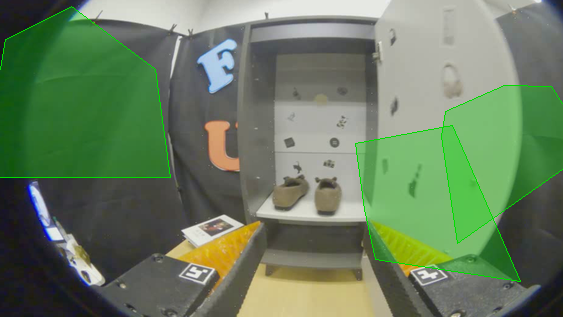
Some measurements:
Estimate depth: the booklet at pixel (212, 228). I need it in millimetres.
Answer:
840
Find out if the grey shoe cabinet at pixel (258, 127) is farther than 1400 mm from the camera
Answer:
nope
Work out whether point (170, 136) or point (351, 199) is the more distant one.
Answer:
point (170, 136)
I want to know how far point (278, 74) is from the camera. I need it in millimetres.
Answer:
744
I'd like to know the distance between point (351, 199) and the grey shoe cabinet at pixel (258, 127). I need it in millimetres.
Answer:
437
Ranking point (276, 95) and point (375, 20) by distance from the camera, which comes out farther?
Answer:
point (276, 95)
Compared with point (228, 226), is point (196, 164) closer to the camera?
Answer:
nope
